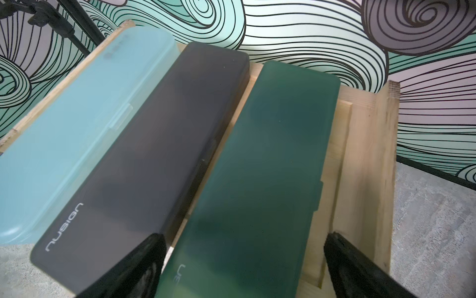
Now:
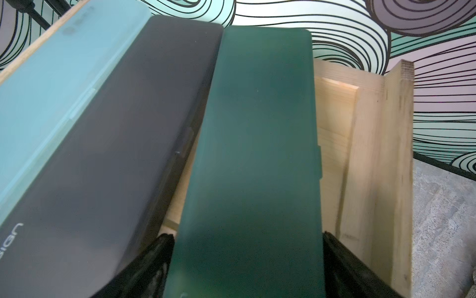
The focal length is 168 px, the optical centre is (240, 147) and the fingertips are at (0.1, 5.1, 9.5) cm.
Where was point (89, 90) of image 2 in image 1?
[124, 105]
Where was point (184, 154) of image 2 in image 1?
[207, 162]
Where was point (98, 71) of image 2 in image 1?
[130, 91]
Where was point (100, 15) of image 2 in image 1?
[133, 42]
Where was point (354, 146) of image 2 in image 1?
[347, 155]
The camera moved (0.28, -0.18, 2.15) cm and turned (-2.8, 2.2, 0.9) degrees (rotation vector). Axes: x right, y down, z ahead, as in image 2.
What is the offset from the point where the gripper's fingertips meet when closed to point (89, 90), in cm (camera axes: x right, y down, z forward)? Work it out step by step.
Match in image 1: (124, 105)
Lens distortion: small
Corrected for the turn = (124, 105) rotated by (2.8, -2.2, -0.9) degrees = (112, 97)
Disparity in x = 112 - 89 = 23 px
Pixels from centre = 112 - 240 = -128 px
Depth = (focal length * move right - pixels from centre * move ahead) / disparity = (168 * 0.28 - (-128) * 2.15) / 23 = (47.04 - (-275.2)) / 23 = 322.24 / 23 = 14.0 cm
Right of the camera: about -12.8 cm
Down from the camera: about -4.4 cm
Offset = (right, down, depth) - fingertips = (-12.8, -4.4, 14.0) - (0.1, 5.1, 9.5) = (-12.9, -9.5, 4.5) cm
Between the fingers? no
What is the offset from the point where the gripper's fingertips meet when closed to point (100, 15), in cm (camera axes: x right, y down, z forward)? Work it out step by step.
Match in image 1: (133, 42)
Lens distortion: small, but non-square pixels can throw off triangulation
Estimated depth: about 16.7 cm
Right of the camera: about -14.2 cm
Down from the camera: about -12.3 cm
Offset = (right, down, depth) - fingertips = (-14.2, -12.3, 16.7) - (0.1, 5.1, 9.5) = (-14.3, -17.4, 7.2) cm
Between the fingers? no
